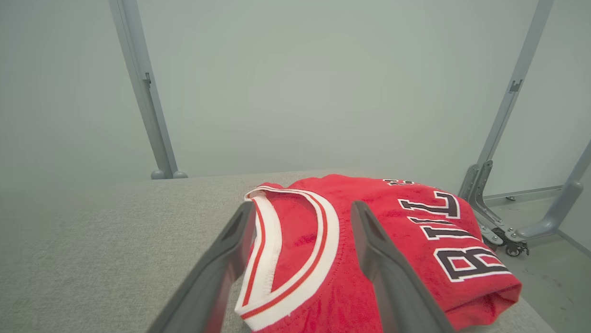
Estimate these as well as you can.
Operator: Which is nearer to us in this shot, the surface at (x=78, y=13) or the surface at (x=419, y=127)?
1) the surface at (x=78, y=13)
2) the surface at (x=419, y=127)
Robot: 1)
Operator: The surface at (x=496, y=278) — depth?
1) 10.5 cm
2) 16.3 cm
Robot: 2)
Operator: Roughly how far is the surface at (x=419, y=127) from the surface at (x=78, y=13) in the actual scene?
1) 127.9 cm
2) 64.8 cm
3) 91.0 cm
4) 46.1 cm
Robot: 3)
